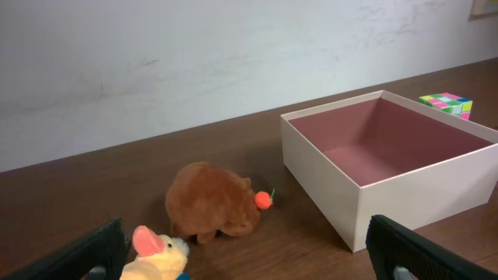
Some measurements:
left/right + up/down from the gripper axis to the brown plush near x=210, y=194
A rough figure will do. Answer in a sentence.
Aligning the claw with the brown plush near x=210, y=194 in the gripper's frame takes 4 centimetres left and 11 centimetres down.
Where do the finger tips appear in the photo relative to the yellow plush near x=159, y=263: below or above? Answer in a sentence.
The finger tips appear above the yellow plush near x=159, y=263 in the photo.
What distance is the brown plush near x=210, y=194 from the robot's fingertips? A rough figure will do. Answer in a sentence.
The Euclidean distance from the gripper fingertips to the brown plush near x=210, y=194 is 19 centimetres.
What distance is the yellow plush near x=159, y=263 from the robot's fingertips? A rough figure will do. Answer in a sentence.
The Euclidean distance from the gripper fingertips to the yellow plush near x=159, y=263 is 19 centimetres.
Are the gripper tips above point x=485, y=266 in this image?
Yes.
